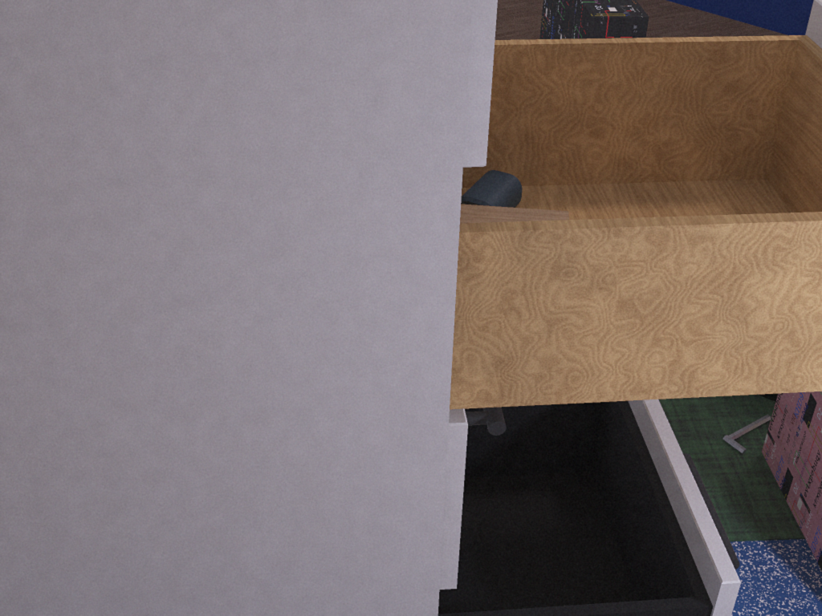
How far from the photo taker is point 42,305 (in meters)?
0.458

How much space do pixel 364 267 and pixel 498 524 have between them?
419mm

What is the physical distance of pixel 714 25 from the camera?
395.3 cm

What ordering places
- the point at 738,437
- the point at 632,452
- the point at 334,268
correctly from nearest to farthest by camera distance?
the point at 334,268 < the point at 632,452 < the point at 738,437

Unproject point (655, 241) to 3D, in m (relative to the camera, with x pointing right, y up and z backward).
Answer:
(0.112, 0.030, -0.485)

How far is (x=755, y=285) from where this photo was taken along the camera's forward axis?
50.5 cm

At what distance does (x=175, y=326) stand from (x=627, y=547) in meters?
0.447

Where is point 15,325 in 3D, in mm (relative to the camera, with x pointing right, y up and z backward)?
(-172, -8, -463)

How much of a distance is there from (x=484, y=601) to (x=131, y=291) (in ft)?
1.364

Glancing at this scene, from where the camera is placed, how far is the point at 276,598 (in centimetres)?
58.2

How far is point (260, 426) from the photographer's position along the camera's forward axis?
1.672 ft

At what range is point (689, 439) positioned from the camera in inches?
36.53

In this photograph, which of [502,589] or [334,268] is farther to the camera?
[502,589]

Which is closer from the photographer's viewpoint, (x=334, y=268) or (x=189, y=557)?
(x=334, y=268)

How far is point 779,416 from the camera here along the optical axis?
0.877m

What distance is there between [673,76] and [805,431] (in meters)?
0.319

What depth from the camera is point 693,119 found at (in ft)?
2.302

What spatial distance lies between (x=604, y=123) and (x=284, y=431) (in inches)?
12.57

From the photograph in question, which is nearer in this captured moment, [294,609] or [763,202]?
[294,609]

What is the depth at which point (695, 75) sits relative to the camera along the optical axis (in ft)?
2.242

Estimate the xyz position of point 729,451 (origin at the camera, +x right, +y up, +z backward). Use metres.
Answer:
(0.275, -0.124, -0.916)

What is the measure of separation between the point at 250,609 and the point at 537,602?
10.24 inches

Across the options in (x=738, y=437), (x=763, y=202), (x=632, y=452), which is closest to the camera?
(x=763, y=202)
